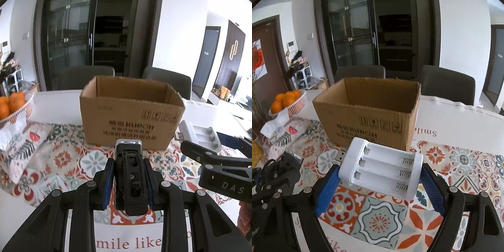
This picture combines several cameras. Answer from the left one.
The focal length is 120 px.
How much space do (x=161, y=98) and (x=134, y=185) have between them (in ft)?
1.116

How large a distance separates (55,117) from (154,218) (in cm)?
46.4

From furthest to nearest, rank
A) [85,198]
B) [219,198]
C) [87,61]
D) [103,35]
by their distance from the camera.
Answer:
[103,35], [87,61], [219,198], [85,198]

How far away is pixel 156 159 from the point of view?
311 mm

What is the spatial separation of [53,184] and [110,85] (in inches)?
12.82

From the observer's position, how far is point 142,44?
50.34 inches

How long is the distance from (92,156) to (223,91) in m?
2.804

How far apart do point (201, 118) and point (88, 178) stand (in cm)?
55.0

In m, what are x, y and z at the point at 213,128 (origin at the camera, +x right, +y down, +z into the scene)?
(0.148, 0.003, 0.163)

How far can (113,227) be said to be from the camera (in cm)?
16.9

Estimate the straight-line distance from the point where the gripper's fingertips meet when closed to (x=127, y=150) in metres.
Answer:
0.022

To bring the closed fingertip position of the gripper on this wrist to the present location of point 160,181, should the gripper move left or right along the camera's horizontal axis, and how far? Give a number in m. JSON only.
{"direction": "right", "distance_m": 0.024}

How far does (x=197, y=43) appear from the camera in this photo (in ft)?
3.303

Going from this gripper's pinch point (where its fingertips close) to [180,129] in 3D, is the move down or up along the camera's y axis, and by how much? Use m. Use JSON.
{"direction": "up", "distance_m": 0.037}

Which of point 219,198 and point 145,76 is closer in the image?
point 219,198

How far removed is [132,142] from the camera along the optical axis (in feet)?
0.395

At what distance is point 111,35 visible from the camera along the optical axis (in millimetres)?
2525

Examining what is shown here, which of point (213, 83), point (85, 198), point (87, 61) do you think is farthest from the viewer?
point (213, 83)

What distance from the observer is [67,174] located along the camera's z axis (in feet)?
0.817

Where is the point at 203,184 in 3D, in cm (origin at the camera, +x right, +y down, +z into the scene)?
(6.4, 4.8, 7.4)

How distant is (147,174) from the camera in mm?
92

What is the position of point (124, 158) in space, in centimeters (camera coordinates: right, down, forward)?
(-0.1, 2.9, 10.4)

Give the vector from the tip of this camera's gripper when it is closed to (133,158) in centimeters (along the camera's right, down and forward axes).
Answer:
(0.5, -1.1, -2.0)

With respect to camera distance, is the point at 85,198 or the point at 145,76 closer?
the point at 85,198

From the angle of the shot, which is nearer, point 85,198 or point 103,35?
point 85,198

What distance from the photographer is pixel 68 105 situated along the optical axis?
1.579ft

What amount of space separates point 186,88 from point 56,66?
1.618 m
